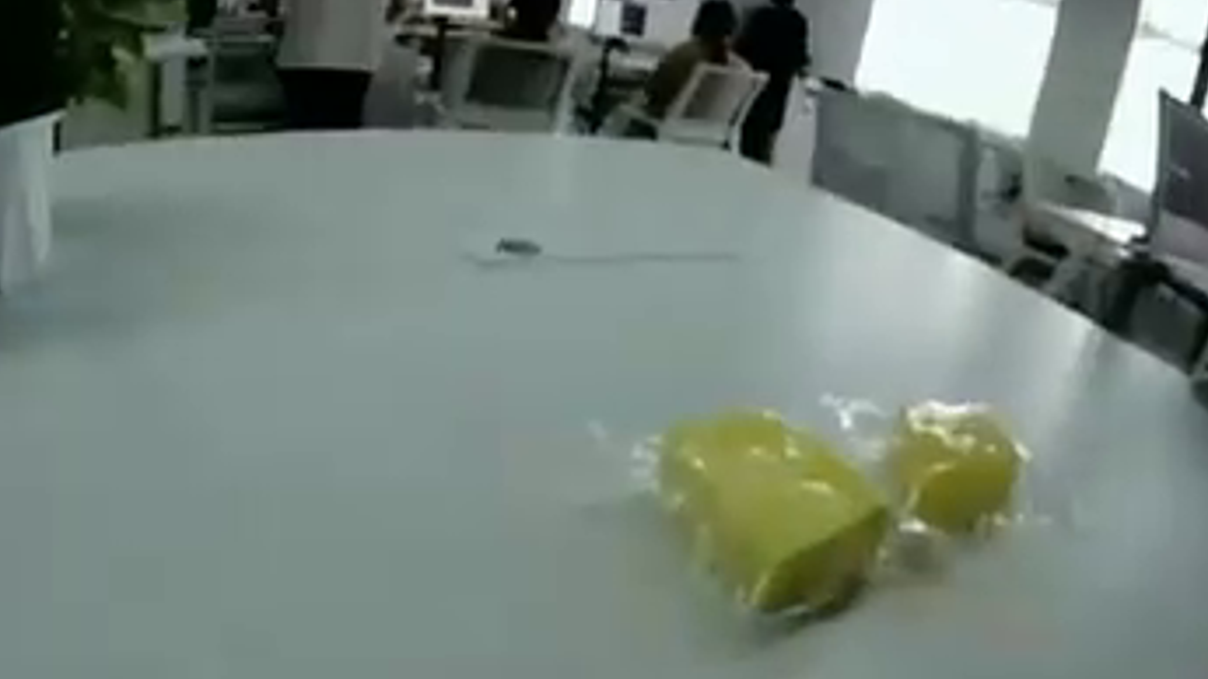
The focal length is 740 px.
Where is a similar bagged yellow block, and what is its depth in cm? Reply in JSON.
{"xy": [779, 512], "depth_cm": 28.8}
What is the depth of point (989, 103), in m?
4.57
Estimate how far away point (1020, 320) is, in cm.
77.4
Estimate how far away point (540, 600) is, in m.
0.28
